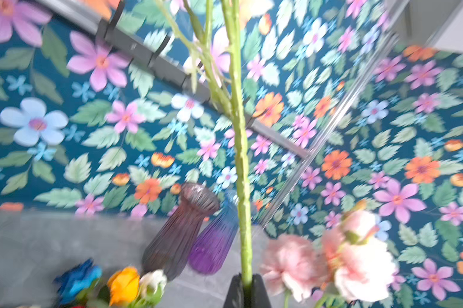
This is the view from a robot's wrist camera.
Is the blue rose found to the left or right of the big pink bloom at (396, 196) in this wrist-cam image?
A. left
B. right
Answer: A
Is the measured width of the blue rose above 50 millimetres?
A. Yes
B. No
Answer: B
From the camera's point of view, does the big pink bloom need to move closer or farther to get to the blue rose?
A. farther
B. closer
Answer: B
